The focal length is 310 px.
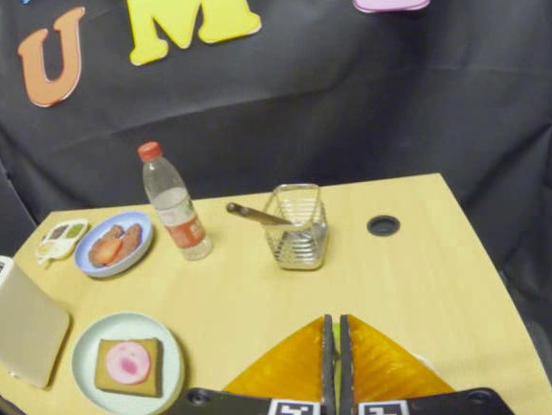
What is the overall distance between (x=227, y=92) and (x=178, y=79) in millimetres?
141

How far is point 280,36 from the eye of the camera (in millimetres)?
590

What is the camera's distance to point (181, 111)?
731 mm

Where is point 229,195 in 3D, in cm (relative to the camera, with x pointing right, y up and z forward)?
(-13.2, 3.8, 85.8)

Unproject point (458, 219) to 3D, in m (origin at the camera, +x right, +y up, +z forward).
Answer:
(0.304, -0.029, 0.454)

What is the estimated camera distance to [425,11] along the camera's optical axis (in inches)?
18.92

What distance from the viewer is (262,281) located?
18.13 inches

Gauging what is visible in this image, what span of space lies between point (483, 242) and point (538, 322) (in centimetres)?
40.5

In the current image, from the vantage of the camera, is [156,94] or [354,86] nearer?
[354,86]

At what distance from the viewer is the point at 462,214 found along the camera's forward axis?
1.515ft

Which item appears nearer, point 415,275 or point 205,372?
point 205,372

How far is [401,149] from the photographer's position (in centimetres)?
72.1

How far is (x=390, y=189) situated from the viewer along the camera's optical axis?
0.589 m

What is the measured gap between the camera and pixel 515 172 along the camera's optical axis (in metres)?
0.653

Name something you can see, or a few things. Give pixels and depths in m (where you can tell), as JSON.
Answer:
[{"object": "wooden table", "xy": [411, 283], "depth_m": 0.380}, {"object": "water bottle", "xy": [173, 205]}, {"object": "small white dish", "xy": [62, 237]}, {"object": "pale green plate", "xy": [89, 387]}, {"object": "cream toaster", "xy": [19, 326]}, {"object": "wire holder", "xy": [298, 227]}]

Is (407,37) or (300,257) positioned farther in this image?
(407,37)

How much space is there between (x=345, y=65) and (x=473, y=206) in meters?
0.587

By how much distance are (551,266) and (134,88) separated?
131.5cm
